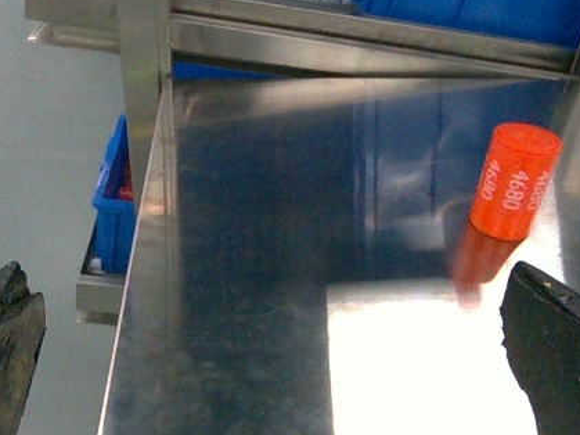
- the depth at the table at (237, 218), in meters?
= 0.47
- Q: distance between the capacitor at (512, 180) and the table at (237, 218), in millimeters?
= 217
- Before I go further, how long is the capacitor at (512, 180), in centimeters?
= 10
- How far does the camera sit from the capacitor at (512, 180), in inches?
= 16
